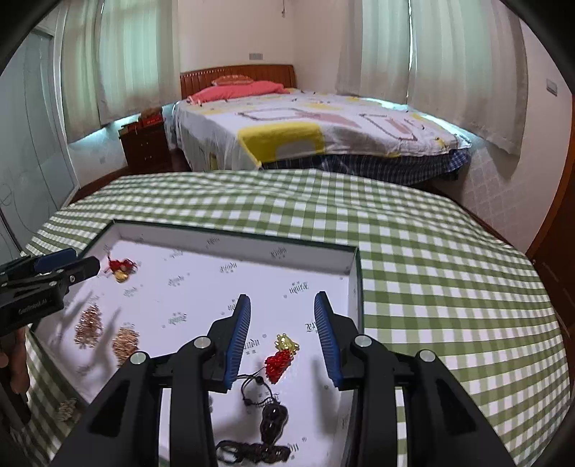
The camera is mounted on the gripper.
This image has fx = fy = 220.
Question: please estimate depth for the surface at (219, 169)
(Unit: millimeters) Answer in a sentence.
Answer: The z-distance from the camera to the surface at (219, 169) is 595 mm.

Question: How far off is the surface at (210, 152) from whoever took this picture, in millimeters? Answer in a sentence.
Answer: From where the picture was taken, the surface at (210, 152) is about 637 mm away.

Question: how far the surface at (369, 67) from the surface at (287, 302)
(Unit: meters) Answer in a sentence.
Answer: The actual distance between the surface at (369, 67) and the surface at (287, 302) is close to 1.907 m.

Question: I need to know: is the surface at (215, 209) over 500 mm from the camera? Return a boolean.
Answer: false

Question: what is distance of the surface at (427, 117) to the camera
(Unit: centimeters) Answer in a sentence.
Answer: The surface at (427, 117) appears at a camera distance of 107.0 cm.

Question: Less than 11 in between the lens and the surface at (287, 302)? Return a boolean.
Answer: true

